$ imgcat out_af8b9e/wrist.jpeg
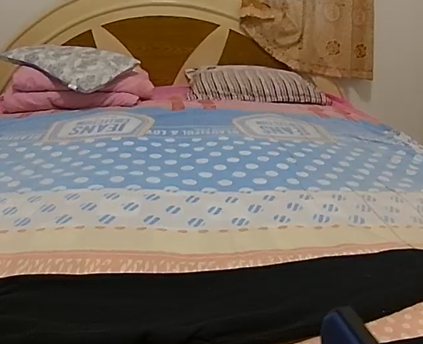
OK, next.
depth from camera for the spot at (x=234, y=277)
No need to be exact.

0.5 metres.

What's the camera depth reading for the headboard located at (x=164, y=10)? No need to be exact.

1.8 metres.

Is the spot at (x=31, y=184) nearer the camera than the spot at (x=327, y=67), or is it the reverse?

The spot at (x=31, y=184).

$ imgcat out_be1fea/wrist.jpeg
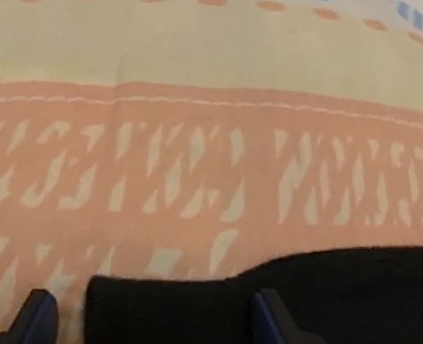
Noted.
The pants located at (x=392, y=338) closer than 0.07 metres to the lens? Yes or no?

No.

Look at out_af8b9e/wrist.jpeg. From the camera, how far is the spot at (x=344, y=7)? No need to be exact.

1.9 metres.

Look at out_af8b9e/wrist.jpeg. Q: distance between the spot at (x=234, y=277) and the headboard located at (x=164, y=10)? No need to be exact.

1.6 metres.

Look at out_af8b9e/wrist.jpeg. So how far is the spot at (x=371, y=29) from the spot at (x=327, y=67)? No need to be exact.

0.4 metres.

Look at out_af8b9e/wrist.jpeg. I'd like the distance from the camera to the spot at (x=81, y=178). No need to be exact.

0.8 metres.

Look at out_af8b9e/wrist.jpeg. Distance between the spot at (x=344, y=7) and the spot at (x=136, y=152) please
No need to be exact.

1.5 metres.

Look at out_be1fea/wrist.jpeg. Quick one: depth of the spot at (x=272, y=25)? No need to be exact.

0.2 metres.

